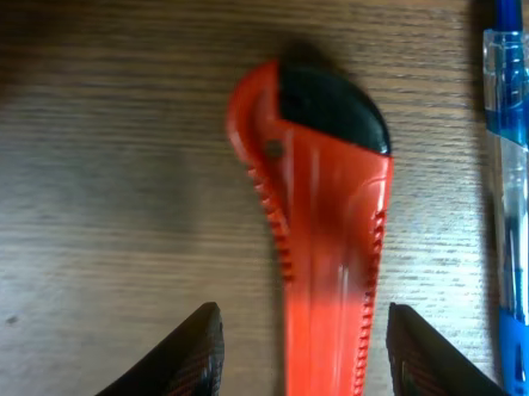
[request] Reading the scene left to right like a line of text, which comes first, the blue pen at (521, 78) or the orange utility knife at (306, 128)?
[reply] The orange utility knife
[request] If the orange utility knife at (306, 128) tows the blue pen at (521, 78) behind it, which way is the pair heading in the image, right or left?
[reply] Left
